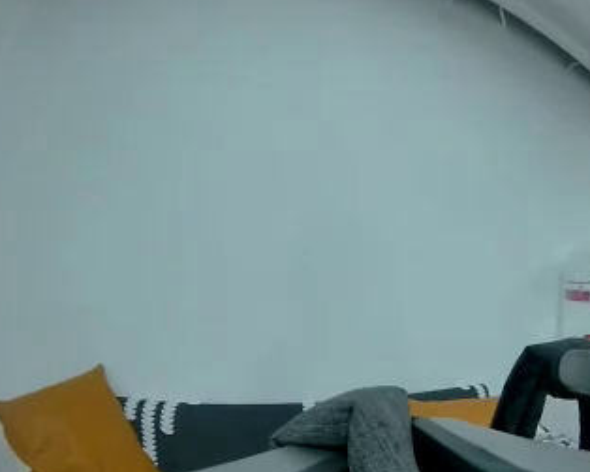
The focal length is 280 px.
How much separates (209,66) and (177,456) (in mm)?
1288

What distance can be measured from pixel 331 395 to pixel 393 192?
2.628 feet

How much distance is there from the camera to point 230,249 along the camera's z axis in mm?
994

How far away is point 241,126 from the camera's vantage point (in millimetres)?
1050

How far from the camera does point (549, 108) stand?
1.173 meters

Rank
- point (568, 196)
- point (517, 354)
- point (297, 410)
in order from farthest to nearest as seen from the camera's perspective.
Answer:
point (568, 196), point (517, 354), point (297, 410)

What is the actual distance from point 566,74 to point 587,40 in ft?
1.014

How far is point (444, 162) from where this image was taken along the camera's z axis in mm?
1075

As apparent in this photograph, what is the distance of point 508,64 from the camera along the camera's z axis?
1183 millimetres

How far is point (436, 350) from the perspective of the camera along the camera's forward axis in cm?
97.2

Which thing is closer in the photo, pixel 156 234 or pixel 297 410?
pixel 297 410

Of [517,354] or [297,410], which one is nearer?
[297,410]

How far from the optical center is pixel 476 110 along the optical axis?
3.683 ft

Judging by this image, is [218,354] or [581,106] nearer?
[218,354]

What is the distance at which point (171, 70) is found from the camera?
1062 millimetres

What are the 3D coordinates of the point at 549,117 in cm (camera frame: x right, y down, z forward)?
(138.9, -77.3, 116.2)

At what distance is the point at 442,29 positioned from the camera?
1.174 m

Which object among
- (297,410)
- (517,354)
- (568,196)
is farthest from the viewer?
(568,196)

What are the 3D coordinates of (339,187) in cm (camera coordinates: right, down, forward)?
(15.3, -18.0, 103.9)

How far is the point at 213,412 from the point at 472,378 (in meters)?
1.043

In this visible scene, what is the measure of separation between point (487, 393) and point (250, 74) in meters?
1.626

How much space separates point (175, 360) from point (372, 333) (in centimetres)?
69.1

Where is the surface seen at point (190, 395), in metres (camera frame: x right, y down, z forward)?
(-0.387, 0.521, 0.926)
